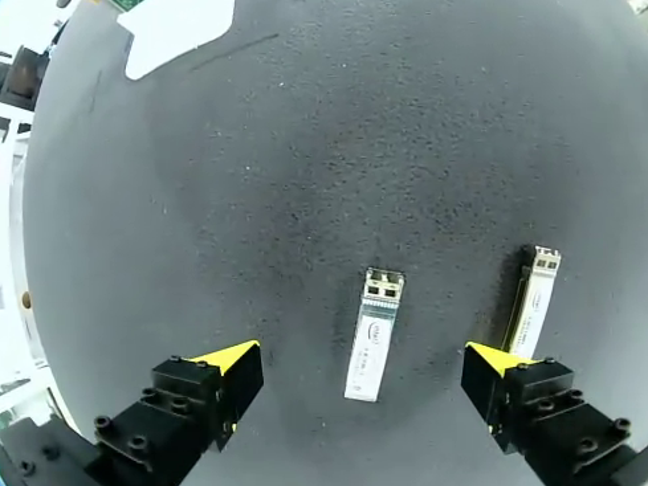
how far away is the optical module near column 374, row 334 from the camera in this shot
102mm, roughly.
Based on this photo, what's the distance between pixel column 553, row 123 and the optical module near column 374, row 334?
Estimated: 131mm.
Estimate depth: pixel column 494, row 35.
That's 94mm.
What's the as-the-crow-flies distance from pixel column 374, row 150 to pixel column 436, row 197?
Roughly 32mm in a straight line.
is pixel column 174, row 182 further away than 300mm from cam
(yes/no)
no
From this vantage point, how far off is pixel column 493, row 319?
It's 101mm away.
